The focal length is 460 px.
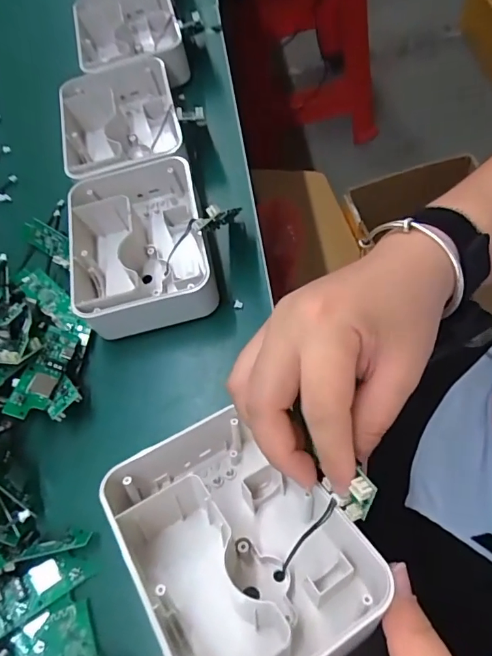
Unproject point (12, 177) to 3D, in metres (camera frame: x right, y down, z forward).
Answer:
(-0.218, -0.141, 0.430)

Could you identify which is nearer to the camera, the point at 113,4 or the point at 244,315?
the point at 244,315

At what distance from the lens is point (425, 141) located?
1.295 m

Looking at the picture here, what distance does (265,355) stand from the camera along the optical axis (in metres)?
0.218

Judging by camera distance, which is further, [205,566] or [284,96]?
[284,96]

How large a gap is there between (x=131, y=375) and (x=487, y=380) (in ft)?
0.926

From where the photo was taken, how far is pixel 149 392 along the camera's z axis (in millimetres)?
328

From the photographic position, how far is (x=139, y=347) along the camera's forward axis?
0.342 meters

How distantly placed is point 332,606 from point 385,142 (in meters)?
1.319

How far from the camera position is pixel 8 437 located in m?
0.319

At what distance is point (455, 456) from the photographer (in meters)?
0.365

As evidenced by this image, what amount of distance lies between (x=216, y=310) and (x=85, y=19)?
0.357 meters

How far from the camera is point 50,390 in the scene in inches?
12.30

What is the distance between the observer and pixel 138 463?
255 mm

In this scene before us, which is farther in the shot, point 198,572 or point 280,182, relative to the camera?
point 280,182

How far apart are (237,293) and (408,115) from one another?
3.842 feet

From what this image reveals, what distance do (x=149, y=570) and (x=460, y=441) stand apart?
10.18 inches

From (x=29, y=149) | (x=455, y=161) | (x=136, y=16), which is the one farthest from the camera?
(x=455, y=161)

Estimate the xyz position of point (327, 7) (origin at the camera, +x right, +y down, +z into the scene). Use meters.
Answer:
(0.204, -0.807, 1.158)

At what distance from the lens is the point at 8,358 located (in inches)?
11.89

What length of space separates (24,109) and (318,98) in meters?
0.916

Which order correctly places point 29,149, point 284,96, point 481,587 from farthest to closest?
1. point 284,96
2. point 29,149
3. point 481,587

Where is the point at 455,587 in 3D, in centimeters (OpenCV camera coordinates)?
(13.9, 17.2, 30.6)
